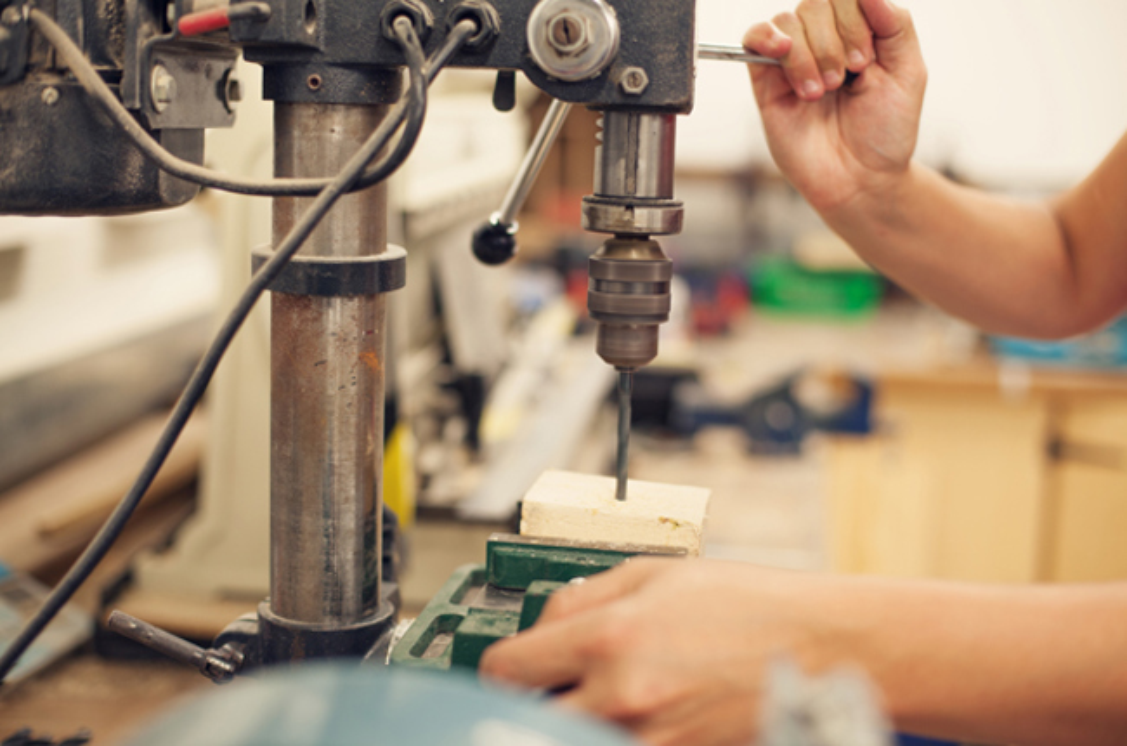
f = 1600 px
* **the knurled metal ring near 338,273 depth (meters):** 0.910
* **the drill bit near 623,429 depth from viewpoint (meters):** 0.958
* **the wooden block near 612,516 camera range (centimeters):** 96.5
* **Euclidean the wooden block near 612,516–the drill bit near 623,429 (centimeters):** 5.3
